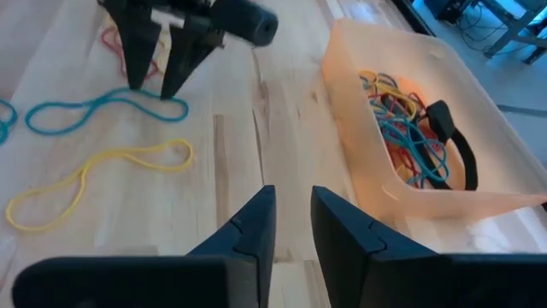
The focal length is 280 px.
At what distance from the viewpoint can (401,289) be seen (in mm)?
50

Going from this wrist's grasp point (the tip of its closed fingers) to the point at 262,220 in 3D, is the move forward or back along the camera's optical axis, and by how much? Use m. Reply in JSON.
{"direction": "back", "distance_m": 0.035}

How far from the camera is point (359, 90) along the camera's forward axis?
0.943ft

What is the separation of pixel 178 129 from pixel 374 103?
0.253 metres

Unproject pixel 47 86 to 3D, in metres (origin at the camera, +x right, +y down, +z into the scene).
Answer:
(-0.213, -0.062, 0.261)

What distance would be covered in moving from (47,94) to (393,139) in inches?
13.94

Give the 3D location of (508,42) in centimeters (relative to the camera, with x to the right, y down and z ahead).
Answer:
(233.4, -108.6, 272.4)

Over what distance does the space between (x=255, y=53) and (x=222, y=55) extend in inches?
1.85

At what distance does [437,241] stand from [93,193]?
1.026ft

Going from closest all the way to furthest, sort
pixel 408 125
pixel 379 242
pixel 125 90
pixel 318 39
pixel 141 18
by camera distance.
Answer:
1. pixel 379 242
2. pixel 141 18
3. pixel 125 90
4. pixel 408 125
5. pixel 318 39

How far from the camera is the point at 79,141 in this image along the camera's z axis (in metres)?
0.238

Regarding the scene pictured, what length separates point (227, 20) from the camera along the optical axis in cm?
21.3

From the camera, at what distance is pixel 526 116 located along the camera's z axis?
2.301 m

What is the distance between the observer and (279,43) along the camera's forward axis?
40.7 cm

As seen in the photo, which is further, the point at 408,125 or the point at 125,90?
the point at 408,125

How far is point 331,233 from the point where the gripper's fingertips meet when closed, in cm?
2.7

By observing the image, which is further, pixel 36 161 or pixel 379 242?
pixel 36 161

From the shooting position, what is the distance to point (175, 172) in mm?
246

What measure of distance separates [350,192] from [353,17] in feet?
1.275

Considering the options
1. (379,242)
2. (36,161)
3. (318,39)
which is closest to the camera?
(379,242)

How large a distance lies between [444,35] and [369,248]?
3524mm

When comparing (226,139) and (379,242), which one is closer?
(379,242)

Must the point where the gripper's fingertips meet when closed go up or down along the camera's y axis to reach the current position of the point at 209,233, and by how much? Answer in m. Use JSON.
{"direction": "down", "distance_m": 0.046}

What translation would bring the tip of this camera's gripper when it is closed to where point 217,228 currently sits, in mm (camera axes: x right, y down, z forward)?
(-55, 43, 118)

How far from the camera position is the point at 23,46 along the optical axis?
0.281m

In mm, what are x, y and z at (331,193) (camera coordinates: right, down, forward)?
(21, 14, 98)

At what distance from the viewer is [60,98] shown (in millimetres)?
258
